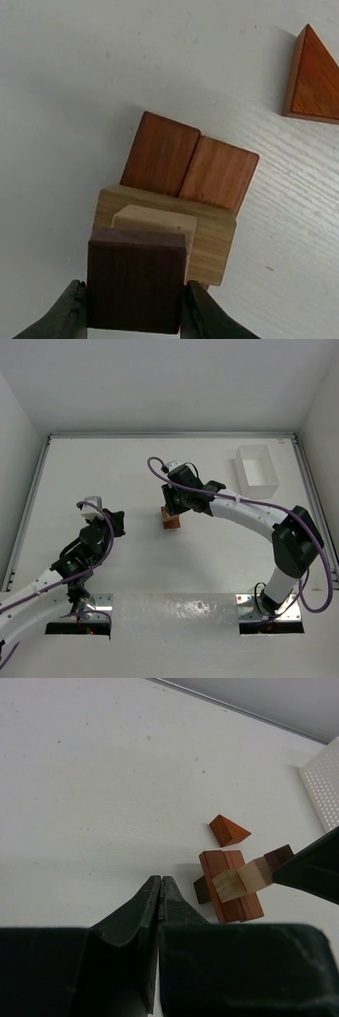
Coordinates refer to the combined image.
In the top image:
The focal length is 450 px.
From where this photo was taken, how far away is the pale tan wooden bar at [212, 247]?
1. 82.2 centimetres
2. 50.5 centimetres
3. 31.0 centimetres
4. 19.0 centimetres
4
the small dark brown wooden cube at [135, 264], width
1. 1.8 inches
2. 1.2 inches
2
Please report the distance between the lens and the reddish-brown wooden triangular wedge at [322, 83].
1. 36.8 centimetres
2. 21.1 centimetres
2
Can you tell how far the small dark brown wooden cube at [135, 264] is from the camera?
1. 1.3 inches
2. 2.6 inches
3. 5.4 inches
3
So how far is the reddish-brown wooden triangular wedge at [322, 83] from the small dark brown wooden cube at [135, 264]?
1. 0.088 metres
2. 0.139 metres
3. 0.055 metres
2
